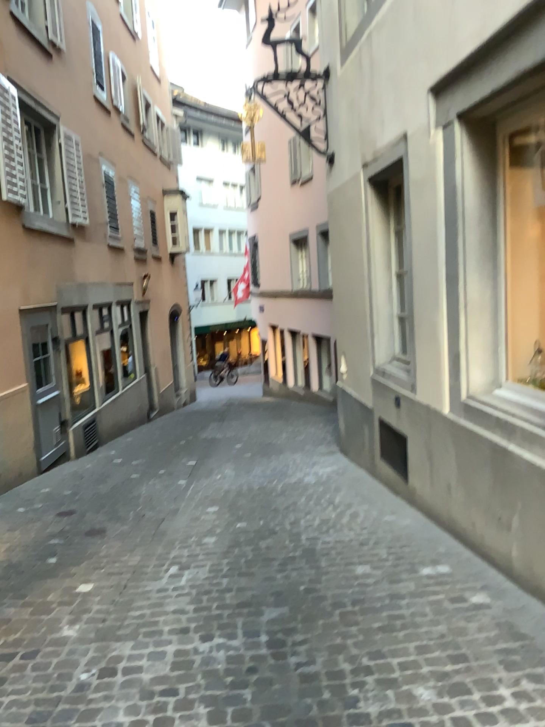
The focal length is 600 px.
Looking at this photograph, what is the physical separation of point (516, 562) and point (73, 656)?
87.8 inches

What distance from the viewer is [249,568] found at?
3.72 metres

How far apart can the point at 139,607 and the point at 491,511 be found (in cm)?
202

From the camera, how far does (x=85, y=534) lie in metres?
4.70

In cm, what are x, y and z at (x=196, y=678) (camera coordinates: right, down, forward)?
(-31, 133, 247)

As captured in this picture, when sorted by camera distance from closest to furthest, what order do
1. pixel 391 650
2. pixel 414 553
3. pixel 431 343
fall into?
pixel 391 650 → pixel 414 553 → pixel 431 343

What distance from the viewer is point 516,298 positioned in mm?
3672

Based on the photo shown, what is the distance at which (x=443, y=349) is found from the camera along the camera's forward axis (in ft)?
12.8

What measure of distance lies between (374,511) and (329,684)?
239cm

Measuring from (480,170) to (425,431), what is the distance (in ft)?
6.06

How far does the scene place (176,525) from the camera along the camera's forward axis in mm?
4805

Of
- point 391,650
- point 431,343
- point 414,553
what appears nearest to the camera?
point 391,650

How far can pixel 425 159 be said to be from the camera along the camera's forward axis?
12.9ft

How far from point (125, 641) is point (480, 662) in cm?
161

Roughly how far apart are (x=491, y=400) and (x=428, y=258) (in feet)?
3.43

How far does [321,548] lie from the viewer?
3.98 m

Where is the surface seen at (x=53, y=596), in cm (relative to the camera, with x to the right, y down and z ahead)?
(-125, 139, 347)

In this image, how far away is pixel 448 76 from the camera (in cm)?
348

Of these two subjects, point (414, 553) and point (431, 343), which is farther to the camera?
point (431, 343)

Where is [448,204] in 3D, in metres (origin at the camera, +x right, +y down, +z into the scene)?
(1.09, -0.92, 3.69)

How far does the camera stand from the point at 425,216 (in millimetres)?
4023
